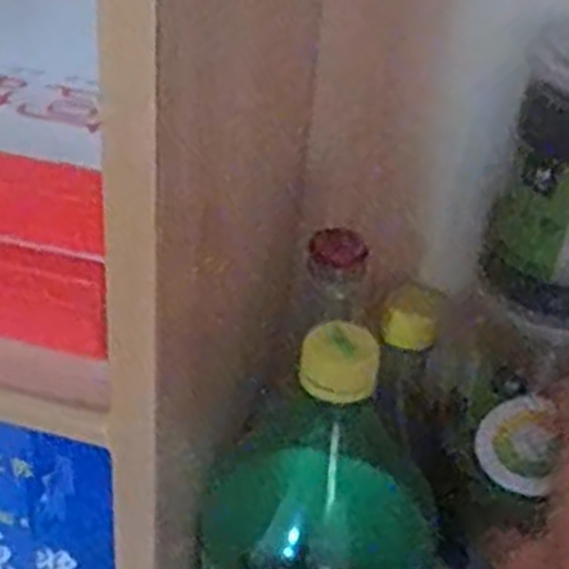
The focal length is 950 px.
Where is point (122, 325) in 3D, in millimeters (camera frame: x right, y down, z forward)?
(-52, 13, 300)

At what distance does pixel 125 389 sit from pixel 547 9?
12.45 inches

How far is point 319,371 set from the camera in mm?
367

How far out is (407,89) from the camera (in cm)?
53.7

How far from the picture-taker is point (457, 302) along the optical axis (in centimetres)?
55.1

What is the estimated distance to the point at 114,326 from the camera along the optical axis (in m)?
0.300

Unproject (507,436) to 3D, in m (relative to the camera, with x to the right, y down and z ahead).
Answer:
(0.097, 0.066, 0.427)

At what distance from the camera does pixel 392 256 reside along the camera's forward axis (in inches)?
22.41

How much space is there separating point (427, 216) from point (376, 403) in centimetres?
11.2

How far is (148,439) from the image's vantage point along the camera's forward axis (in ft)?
1.065

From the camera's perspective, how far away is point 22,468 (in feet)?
1.429

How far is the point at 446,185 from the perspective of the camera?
1.822 ft

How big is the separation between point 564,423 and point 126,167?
246 millimetres

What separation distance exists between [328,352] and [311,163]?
20.9cm

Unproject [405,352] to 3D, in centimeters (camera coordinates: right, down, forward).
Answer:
(6.8, 3.9, 55.5)

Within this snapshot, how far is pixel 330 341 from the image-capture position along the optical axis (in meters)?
0.372
